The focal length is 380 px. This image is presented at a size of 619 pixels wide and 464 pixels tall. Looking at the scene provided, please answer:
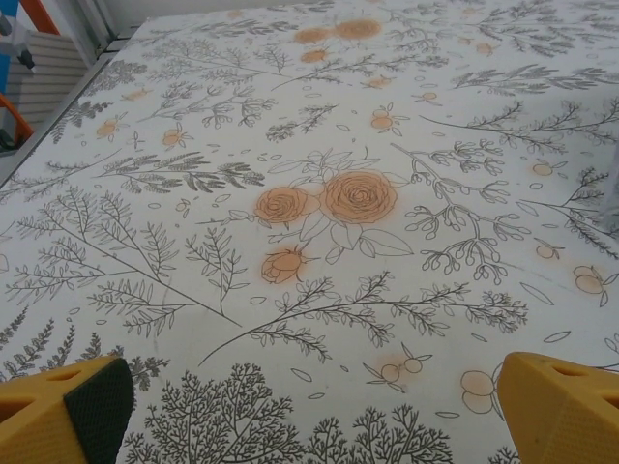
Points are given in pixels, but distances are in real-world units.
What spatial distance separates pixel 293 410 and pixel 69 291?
0.415ft

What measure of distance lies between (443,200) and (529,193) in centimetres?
4.2

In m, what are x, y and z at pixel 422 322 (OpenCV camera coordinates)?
(0.047, 0.037, 0.154)

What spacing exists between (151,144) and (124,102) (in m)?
0.07

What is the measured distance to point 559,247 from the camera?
0.549 ft

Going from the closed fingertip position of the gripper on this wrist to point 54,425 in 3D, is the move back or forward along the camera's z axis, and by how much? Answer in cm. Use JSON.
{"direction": "back", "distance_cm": 2.4}

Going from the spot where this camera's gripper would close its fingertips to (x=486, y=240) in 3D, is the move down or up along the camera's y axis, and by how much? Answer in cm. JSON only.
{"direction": "up", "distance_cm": 3.1}

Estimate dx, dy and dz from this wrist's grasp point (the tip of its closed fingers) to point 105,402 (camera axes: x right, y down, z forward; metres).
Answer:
(-0.047, 0.004, -0.009)

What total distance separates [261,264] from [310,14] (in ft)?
0.94

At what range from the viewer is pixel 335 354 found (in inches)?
5.89

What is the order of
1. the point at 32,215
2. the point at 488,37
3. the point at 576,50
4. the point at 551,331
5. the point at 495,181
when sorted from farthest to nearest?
the point at 488,37 > the point at 576,50 > the point at 32,215 > the point at 495,181 > the point at 551,331

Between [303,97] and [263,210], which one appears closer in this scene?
[263,210]

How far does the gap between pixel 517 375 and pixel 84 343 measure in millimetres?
167

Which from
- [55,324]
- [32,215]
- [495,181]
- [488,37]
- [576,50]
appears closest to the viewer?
[55,324]

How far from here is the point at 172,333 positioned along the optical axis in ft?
0.54

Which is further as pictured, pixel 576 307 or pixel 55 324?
pixel 55 324

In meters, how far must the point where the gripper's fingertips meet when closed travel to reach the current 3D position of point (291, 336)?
0.06

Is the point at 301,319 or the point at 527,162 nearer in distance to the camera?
the point at 301,319

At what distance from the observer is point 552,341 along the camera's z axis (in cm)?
14.2

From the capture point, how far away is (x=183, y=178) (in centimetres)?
22.9

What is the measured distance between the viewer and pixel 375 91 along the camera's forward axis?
264mm

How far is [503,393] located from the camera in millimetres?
93

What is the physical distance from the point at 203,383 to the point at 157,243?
82mm

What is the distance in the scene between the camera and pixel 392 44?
11.95 inches

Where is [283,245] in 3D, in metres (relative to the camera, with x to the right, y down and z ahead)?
(-0.011, 0.006, 0.187)

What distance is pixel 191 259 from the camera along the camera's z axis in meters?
0.19

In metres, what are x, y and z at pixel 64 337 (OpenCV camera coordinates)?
(-0.108, 0.047, 0.169)
